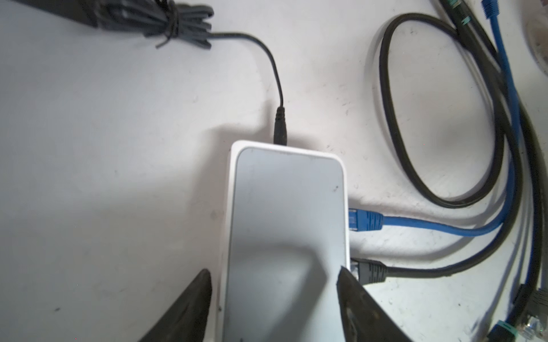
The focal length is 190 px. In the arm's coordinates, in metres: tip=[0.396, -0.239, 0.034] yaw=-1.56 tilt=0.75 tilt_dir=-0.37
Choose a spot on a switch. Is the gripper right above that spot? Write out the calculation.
Switch: pixel (284, 221)
Where the gripper would land: (271, 278)
Offset right in the image ≈ 0.006 m
Offset up in the image ≈ 0.025 m
Image right, in the arm's axes = (cos(yaw), sin(yaw)) = (cos(-1.56), sin(-1.56)) = (0.011, -1.000)
Image up, in the arm's axes = (-sin(yaw), cos(yaw)) = (1.000, 0.011)
Move = offset right × image right + offset up × image up = 0.006 × (0.011, -1.000) + 0.025 × (1.000, 0.011) = (0.025, -0.006) m
New position = tip + move = (0.396, -0.239) + (0.025, -0.006) = (0.421, -0.245) m
Distance to move = √(0.025² + (-0.006)²) = 0.026 m
Lined up (within 0.02 m)? 0.026 ≥ 0.02, so no
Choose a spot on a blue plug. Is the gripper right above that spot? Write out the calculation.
Blue plug: pixel (364, 221)
Where the gripper would land: (271, 278)
Offset right in the image ≈ 0.065 m
Offset up in the image ≈ 0.023 m
Image right, in the arm's axes = (cos(yaw), sin(yaw)) = (cos(-1.56), sin(-1.56)) = (0.011, -1.000)
Image up, in the arm's axes = (-sin(yaw), cos(yaw)) = (1.000, 0.011)
Move = offset right × image right + offset up × image up = 0.065 × (0.011, -1.000) + 0.023 × (1.000, 0.011) = (0.024, -0.065) m
New position = tip + move = (0.396, -0.239) + (0.024, -0.065) = (0.420, -0.304) m
Distance to move = √(0.024² + (-0.065)²) = 0.069 m
Lined up (within 0.02 m)? 0.069 ≥ 0.02, so no
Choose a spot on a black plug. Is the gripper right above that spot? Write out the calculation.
Black plug: pixel (370, 271)
Where the gripper would land: (271, 278)
Offset right in the image ≈ 0.066 m
Offset up in the image ≈ -0.005 m, ignoring height (the point only appears above the landing spot because of the viewpoint)
Image right, in the arm's axes = (cos(yaw), sin(yaw)) = (cos(-1.56), sin(-1.56)) = (0.011, -1.000)
Image up, in the arm's axes = (-sin(yaw), cos(yaw)) = (1.000, 0.011)
Move = offset right × image right + offset up × image up = 0.066 × (0.011, -1.000) + (-0.005) × (1.000, 0.011) = (-0.004, -0.066) m
New position = tip + move = (0.396, -0.239) + (-0.004, -0.066) = (0.392, -0.305) m
Distance to move = √((-0.004)² + (-0.066)²) = 0.066 m
Lined up (within 0.02 m)? 0.066 ≥ 0.02, so no
